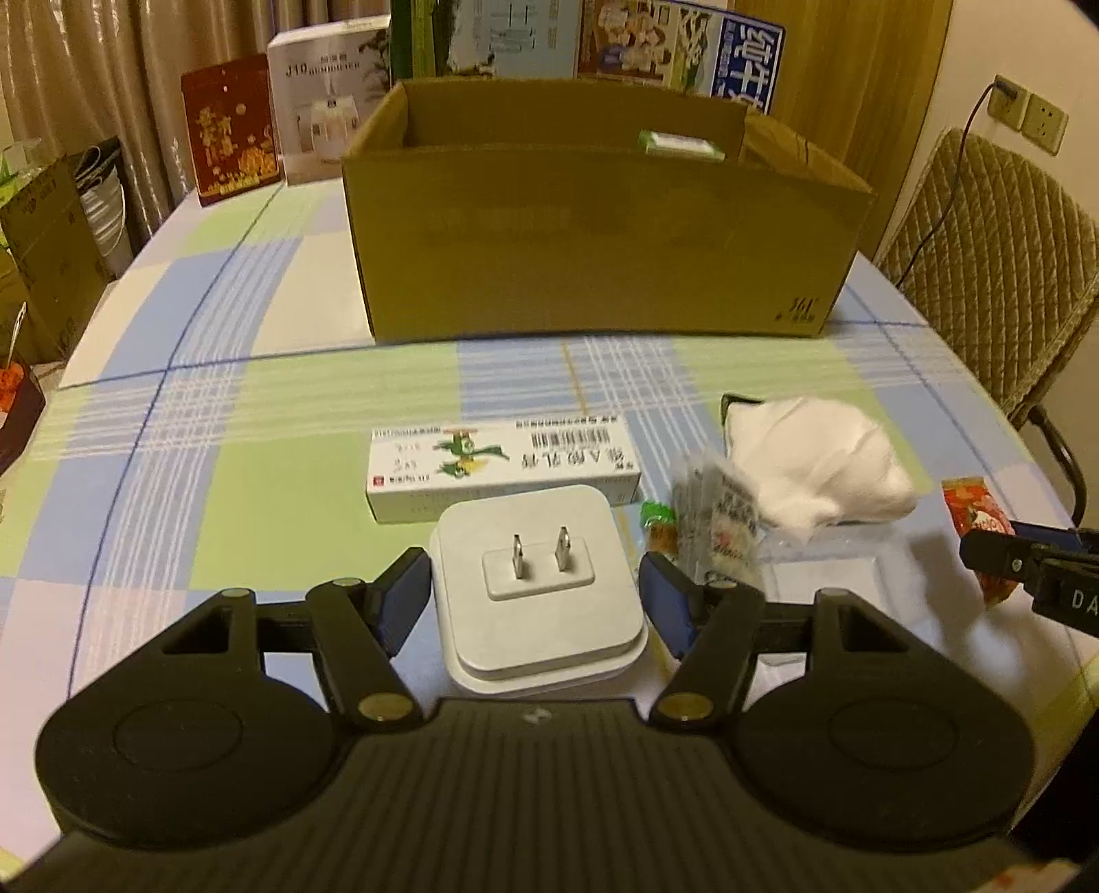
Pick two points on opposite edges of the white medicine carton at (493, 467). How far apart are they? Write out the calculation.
Real size ≈ 12.4 cm
Opposite edges: (366, 478), (636, 455)
Apparent size = sqrt((636 - 366)^2 + (478 - 455)^2) = 271 px
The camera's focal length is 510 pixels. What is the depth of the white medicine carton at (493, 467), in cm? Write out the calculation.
Depth = focal length * real size / apparent size = 510 * 12.4 / 271 = 23.3 cm
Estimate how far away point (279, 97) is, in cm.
41.0
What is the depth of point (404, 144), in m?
0.38
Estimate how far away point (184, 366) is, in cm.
30.0
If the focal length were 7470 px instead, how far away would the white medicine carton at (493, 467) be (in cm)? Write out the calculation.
Depth = focal length * real size / apparent size = 7470 * 12.4 / 271 = 341.8 cm
